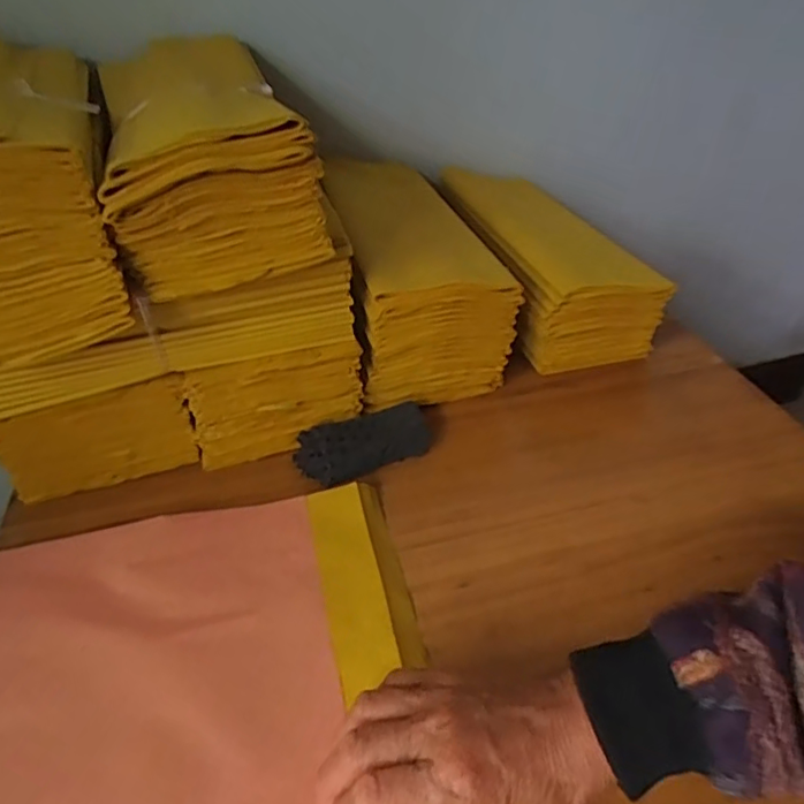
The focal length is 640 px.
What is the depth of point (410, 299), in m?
0.609
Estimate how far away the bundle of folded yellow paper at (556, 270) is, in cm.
73.3
